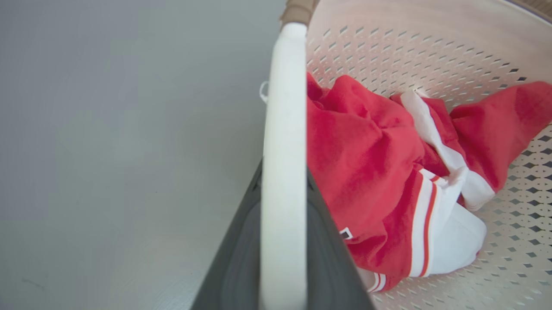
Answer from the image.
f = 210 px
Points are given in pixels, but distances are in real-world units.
**Question:** Give me the direct distance from point (x=452, y=264) to point (x=483, y=265).
**Answer:** 3.8 cm

**Question:** Give me the direct distance from point (x=489, y=257) to point (x=468, y=268).
**Answer:** 2.1 cm

**Question:** Give me the direct distance from point (x=460, y=203) to point (x=404, y=259).
**Answer:** 9.2 cm

**Question:** Point (x=452, y=264) is how far from the camera?
**Answer:** 16.5 cm

